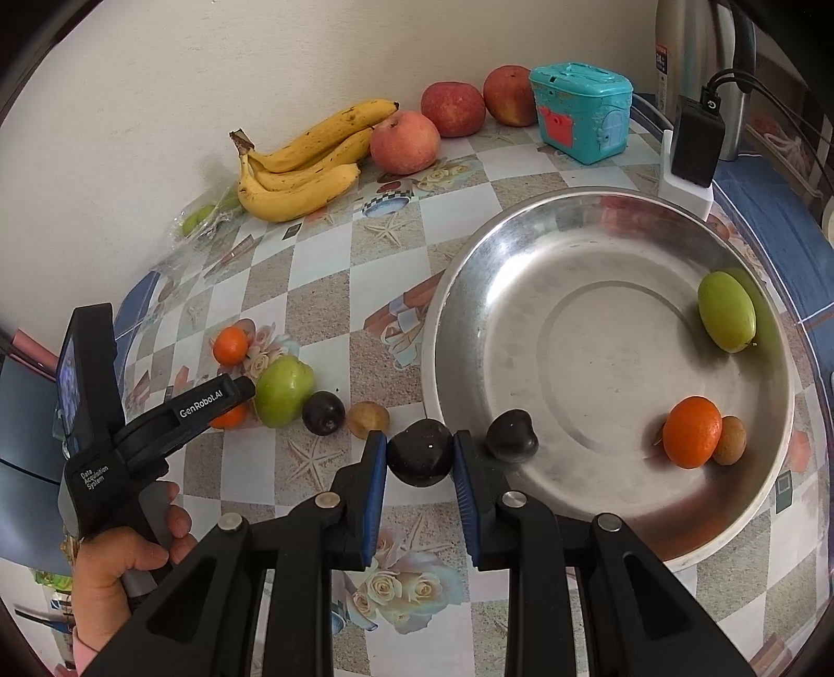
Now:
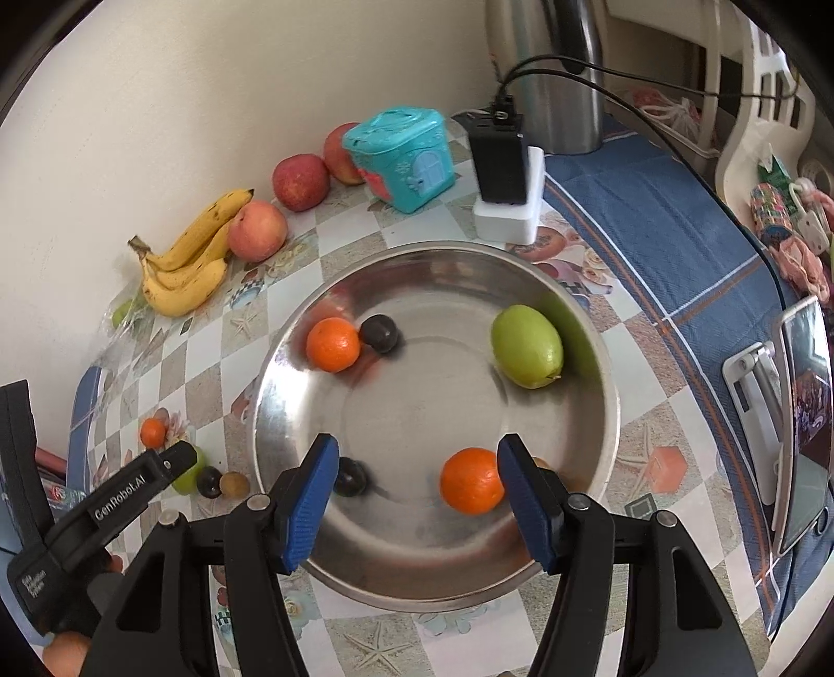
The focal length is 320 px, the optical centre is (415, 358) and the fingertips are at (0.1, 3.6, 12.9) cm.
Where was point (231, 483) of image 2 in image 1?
[372, 413]
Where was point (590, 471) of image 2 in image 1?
[775, 439]
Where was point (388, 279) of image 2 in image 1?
[590, 216]
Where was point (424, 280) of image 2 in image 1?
[622, 227]
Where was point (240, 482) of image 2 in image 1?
[381, 414]
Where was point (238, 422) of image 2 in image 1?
[377, 340]
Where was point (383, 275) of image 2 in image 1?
[587, 210]
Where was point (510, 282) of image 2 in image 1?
[706, 251]
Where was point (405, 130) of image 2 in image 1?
[604, 84]
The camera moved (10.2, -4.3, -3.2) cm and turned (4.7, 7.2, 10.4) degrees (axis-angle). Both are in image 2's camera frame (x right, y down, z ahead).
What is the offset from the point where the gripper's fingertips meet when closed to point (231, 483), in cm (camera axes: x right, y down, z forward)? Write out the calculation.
Same point in image 1: (372, 413)
Lens distortion: too large to triangulate
Depth by eye ≈ 20.2 cm
Right of the camera ≈ -14.1 cm
Down from the camera ≈ 9.6 cm
Offset = (right, down, depth) - fingertips = (-14.1, 9.6, 20.2) - (0.1, 3.6, 12.9) = (-14.2, 6.0, 7.3) cm
Between the fingers? no
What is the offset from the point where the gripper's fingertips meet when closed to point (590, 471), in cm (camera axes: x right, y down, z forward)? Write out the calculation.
Same point in image 1: (775, 439)
Lens distortion: too large to triangulate
Depth by eye ≈ 13.6 cm
Right of the camera ≈ 8.8 cm
Down from the camera ≈ 5.7 cm
Offset = (right, down, depth) - fingertips = (8.8, 5.7, 13.6) - (0.1, 3.6, 12.9) = (8.7, 2.1, 0.7) cm
Between the fingers? no
